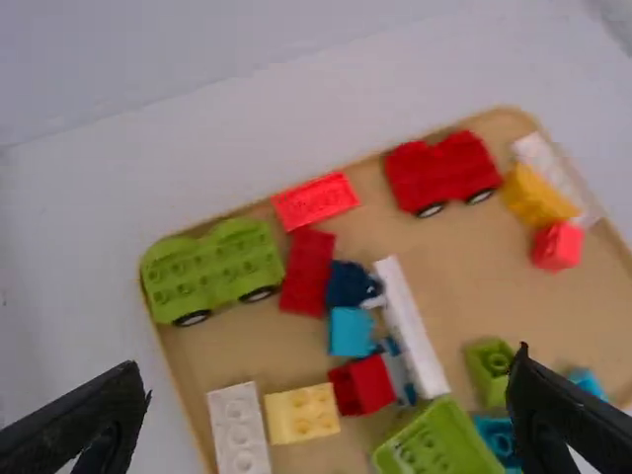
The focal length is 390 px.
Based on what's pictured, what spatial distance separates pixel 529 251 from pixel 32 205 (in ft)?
1.370

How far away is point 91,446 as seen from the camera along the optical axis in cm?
8.1

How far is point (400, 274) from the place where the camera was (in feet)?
0.894

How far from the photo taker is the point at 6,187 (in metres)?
0.310

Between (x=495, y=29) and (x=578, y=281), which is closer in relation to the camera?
(x=578, y=281)

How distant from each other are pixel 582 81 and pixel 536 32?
77 mm

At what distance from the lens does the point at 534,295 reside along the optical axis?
1.060 ft

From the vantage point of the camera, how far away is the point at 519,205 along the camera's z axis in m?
0.332

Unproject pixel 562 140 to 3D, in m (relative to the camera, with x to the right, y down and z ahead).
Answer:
(0.240, -0.101, 0.385)

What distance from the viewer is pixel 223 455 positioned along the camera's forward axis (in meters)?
0.249

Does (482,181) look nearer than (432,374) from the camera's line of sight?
No

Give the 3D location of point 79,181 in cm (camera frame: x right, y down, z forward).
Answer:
(-20.4, -5.0, 31.8)

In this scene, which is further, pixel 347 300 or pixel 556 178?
pixel 556 178

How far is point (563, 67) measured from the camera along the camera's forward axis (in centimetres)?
41.7

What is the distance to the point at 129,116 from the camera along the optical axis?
342mm

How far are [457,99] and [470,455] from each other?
317 mm

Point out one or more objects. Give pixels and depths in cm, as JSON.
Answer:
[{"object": "red brick", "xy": [362, 383], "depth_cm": 26.0}, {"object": "white block", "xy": [238, 434], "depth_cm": 25.4}, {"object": "slope", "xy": [538, 197], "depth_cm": 31.9}, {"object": "pale block", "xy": [303, 413], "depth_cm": 25.8}, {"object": "red cube", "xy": [558, 248], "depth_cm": 30.4}]

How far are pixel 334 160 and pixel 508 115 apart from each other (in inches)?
7.20
